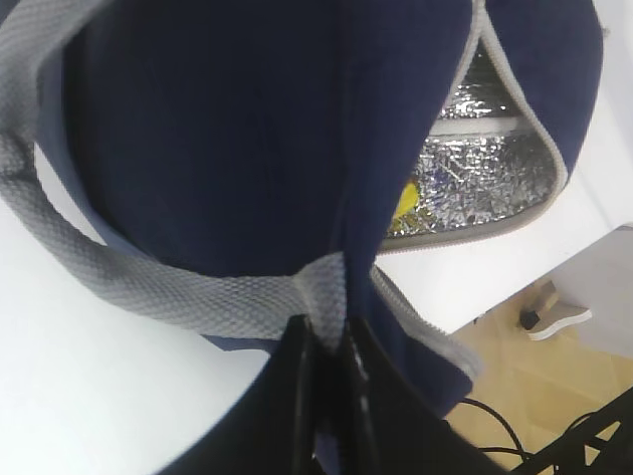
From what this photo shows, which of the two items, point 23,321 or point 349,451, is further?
point 23,321

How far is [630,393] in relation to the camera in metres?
0.568

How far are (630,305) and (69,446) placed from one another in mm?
1398

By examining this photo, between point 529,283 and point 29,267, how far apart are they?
35.4cm

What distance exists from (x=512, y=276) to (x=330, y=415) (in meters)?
0.329

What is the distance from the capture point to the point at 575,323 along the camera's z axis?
1467mm

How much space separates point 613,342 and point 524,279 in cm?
128.0

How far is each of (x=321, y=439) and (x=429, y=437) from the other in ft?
0.138

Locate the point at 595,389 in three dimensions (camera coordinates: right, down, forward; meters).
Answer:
(0.913, 0.496, 1.647)

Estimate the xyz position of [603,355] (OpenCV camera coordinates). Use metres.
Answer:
(0.937, 0.387, 1.640)

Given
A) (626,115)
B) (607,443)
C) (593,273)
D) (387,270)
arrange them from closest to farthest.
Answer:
(387,270), (626,115), (607,443), (593,273)

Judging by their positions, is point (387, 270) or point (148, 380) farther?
point (387, 270)

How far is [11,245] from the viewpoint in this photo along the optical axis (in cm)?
25.0

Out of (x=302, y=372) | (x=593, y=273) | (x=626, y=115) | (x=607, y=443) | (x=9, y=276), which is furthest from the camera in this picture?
(x=593, y=273)

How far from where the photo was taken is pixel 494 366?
4.828 ft

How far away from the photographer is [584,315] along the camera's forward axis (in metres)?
1.439

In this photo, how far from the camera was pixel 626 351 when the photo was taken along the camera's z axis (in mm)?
1426

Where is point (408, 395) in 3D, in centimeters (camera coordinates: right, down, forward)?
(1.5, 2.6, 8.4)

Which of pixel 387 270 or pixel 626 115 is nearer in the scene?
pixel 387 270

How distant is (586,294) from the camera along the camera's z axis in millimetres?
1406

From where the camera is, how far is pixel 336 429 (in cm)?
10.5

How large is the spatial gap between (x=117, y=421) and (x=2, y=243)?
112 millimetres

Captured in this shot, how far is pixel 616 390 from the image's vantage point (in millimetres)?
1678
